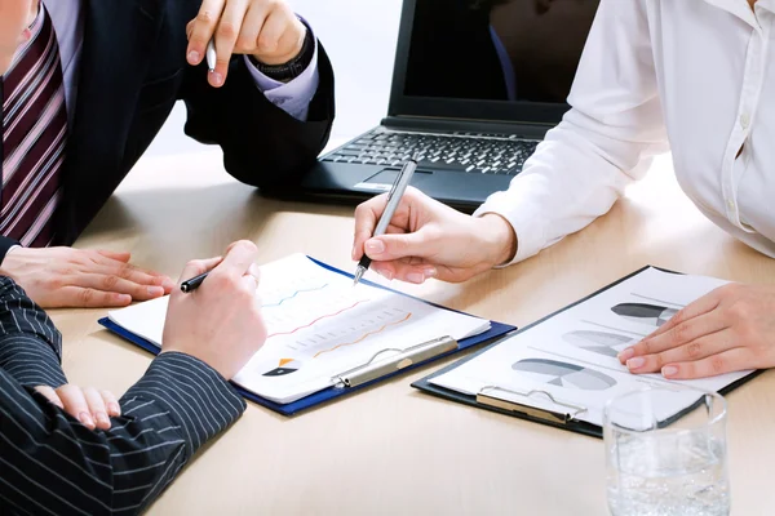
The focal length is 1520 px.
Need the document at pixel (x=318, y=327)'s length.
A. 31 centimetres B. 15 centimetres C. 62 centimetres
A
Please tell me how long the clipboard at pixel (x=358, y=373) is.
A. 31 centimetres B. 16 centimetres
A
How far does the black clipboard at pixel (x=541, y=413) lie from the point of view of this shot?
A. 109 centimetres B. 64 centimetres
A
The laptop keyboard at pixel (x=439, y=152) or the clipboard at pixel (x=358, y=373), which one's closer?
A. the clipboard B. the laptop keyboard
A
